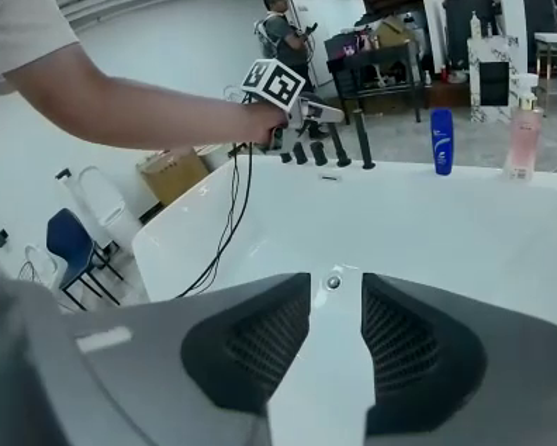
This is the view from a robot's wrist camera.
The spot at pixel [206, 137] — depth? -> 324 millimeters, roughly.
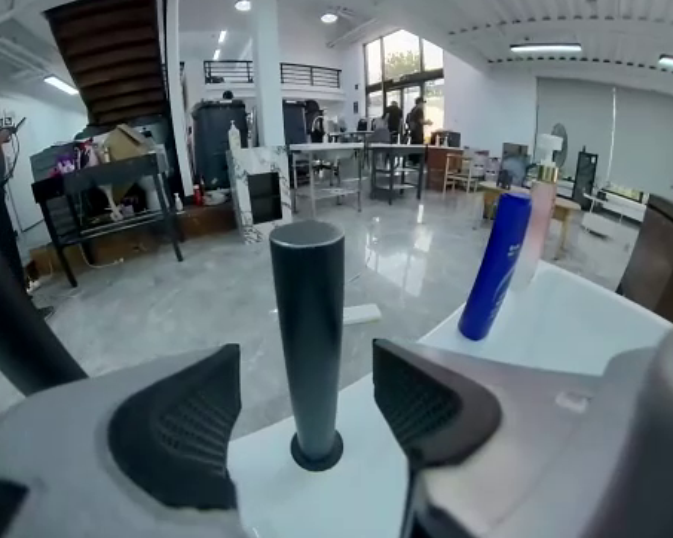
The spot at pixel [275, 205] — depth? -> 1843 millimeters, roughly.
